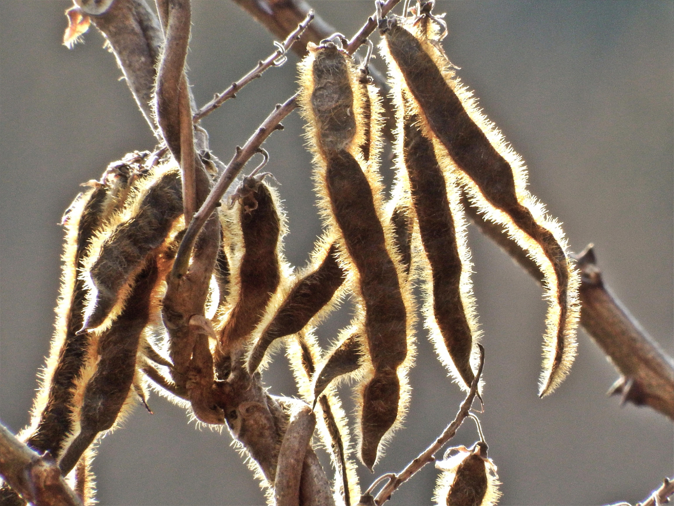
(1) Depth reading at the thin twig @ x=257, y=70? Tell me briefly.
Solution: Approximately 156 mm.
